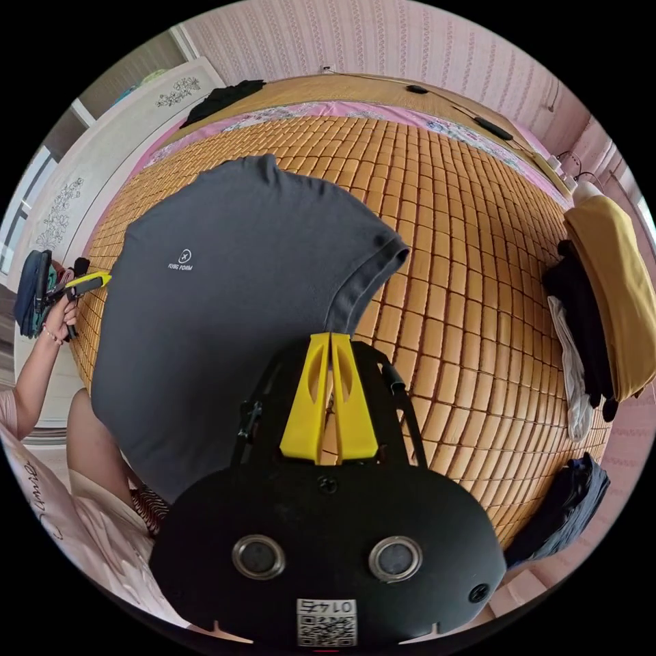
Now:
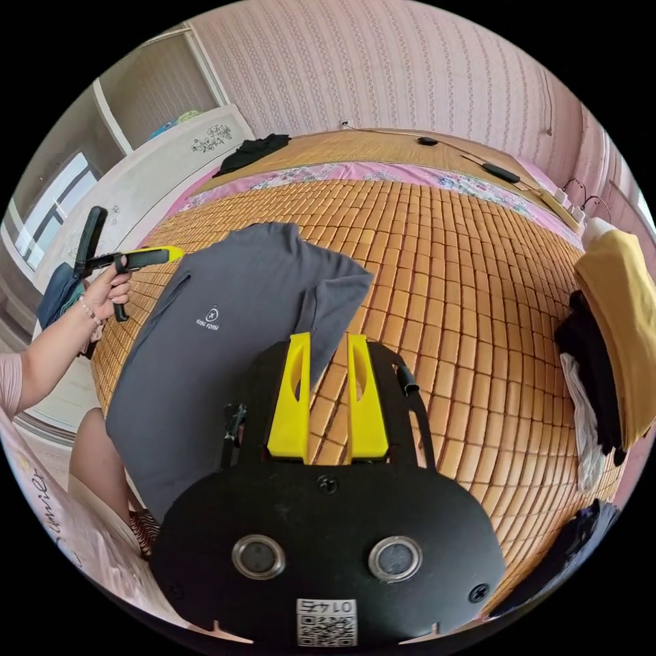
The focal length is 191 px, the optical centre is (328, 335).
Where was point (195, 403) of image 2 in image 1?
[174, 350]
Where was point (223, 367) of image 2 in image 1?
[200, 306]
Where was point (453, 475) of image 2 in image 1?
[450, 402]
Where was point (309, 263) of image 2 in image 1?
[289, 191]
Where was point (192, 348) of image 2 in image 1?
[166, 294]
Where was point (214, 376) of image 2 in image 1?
[192, 317]
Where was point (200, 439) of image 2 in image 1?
[184, 388]
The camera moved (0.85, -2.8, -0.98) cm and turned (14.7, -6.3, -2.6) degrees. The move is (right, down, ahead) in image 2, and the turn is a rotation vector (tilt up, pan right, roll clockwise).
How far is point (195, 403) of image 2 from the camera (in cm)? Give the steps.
In image 1: (174, 350)
Lens distortion: too large to triangulate
Depth ≈ 19.6 cm
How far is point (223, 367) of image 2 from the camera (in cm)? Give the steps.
In image 1: (200, 306)
Lens distortion: too large to triangulate
Depth ≈ 21.4 cm
